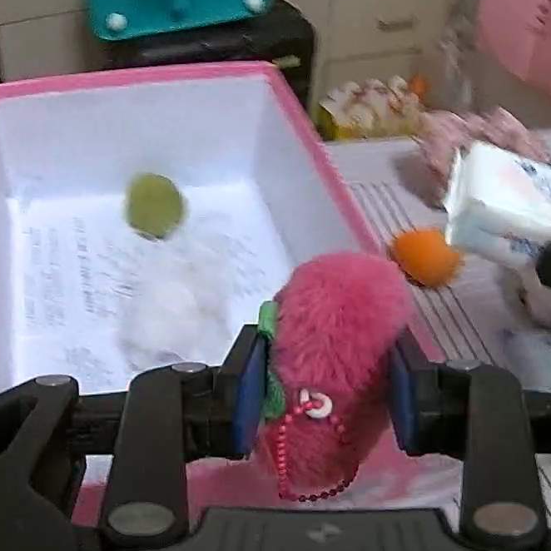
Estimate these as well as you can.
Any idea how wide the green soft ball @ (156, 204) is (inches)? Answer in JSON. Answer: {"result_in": 1.6}
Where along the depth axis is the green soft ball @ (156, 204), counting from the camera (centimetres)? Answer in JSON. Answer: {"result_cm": 42.5}
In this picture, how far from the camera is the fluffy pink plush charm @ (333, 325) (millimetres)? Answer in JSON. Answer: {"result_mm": 139}
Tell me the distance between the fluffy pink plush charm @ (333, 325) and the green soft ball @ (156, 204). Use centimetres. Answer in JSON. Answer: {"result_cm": 30.9}
